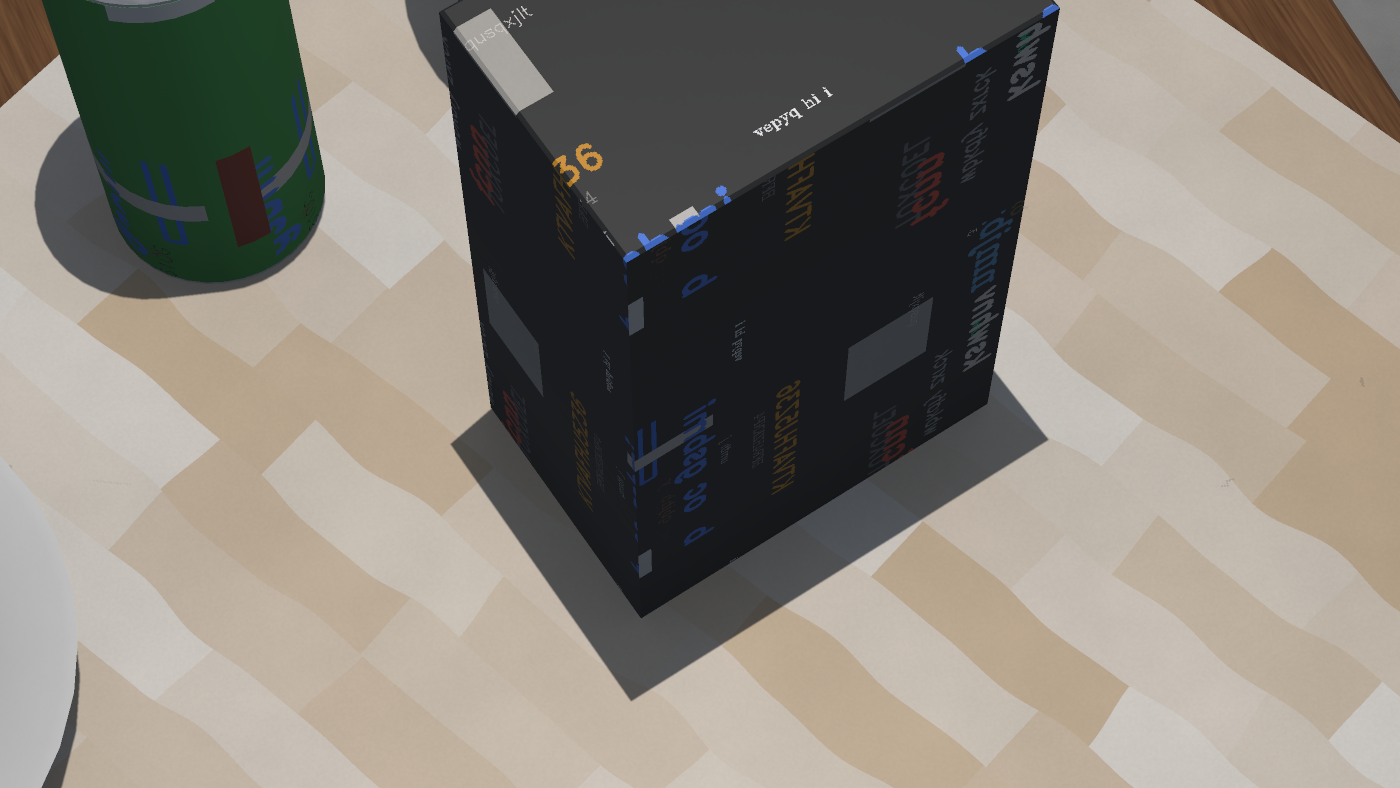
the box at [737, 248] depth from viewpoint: 0.636 m.
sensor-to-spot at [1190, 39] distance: 0.841 m.
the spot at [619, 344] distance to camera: 0.649 m.
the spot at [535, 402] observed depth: 0.746 m.
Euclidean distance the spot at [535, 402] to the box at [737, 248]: 0.123 m.
